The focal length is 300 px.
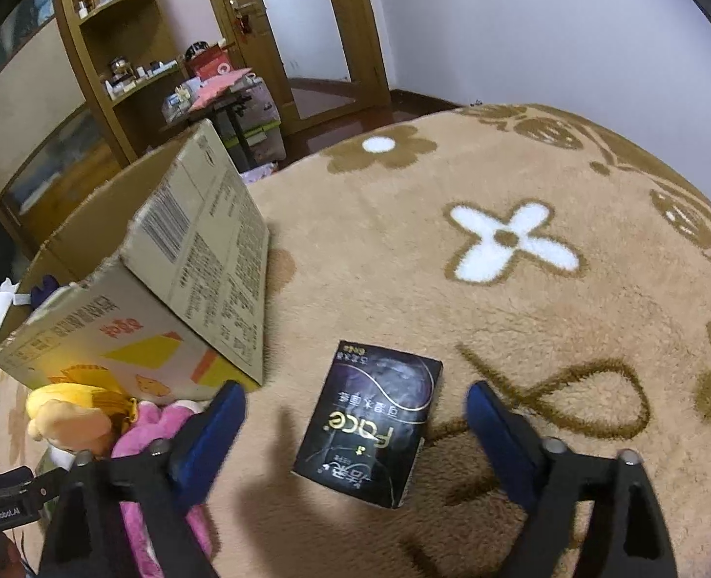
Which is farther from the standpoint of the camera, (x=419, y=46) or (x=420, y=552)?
(x=419, y=46)

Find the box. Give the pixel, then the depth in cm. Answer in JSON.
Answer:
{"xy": [163, 290], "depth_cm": 9.3}

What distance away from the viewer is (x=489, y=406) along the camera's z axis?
0.086 m

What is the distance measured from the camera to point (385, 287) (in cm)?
17.4

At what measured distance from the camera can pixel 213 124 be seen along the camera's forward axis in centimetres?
112.2

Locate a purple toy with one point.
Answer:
(41, 290)

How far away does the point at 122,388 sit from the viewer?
134mm

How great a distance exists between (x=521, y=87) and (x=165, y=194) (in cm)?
141.3

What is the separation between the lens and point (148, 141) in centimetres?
97.1

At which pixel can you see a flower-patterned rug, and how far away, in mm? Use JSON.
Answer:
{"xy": [505, 270], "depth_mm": 160}

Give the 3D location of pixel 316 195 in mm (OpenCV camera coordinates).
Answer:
(-34, -82, 255)

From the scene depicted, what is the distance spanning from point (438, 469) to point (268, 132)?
1457mm

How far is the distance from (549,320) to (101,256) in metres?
0.359

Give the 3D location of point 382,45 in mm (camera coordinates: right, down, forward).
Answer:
(168, -1579, 1470)

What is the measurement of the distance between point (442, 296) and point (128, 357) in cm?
16.6

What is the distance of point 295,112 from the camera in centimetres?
157.9

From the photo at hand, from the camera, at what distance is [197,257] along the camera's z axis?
0.119 metres

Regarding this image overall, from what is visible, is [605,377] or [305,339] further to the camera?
[305,339]

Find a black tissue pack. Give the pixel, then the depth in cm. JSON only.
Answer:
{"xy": [373, 422], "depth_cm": 10.7}

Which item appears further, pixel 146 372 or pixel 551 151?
pixel 551 151

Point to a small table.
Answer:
(226, 104)

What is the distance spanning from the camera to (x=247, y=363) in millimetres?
144
